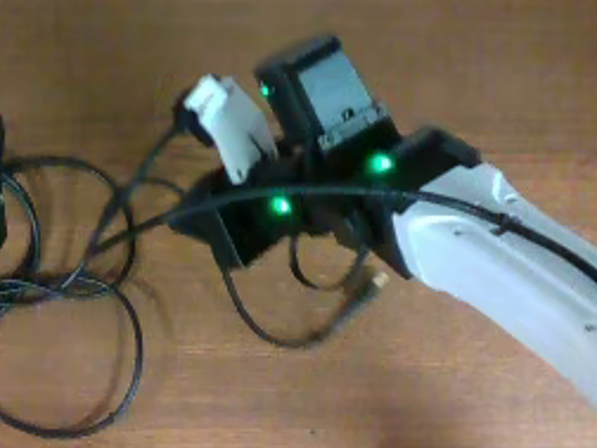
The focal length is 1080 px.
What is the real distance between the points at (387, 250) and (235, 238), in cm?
13.8
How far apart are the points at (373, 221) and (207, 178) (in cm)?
16.9
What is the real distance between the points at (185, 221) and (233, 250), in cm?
9.8
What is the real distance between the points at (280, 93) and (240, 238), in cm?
11.8
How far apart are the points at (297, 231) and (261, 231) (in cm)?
2.7
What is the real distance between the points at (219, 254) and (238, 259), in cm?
1.9
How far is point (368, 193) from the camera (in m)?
0.610
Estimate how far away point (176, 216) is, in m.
0.832
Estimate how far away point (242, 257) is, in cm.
74.4
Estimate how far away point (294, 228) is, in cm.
73.4
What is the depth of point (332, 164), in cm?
66.4
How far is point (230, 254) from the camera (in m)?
0.742
